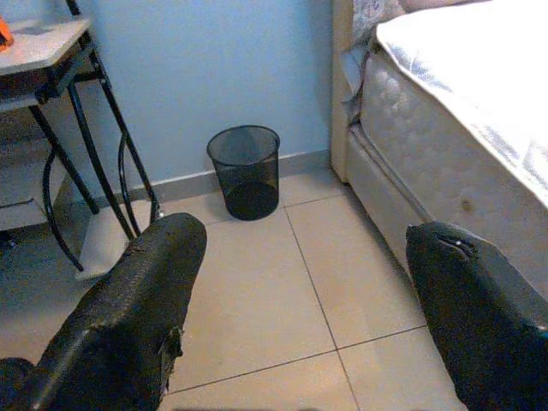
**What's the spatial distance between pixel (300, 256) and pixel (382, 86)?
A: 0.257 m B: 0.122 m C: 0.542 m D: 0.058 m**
C: 0.542 m

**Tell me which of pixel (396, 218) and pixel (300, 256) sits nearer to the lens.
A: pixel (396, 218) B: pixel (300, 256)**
A: pixel (396, 218)

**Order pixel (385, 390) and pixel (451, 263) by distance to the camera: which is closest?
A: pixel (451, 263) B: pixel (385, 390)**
A: pixel (451, 263)

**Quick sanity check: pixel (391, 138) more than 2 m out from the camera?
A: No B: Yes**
A: No

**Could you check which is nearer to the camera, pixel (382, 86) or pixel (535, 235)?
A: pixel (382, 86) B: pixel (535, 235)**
B: pixel (535, 235)

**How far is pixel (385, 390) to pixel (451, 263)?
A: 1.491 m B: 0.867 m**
B: 0.867 m

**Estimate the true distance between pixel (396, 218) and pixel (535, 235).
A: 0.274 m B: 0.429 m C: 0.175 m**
B: 0.429 m

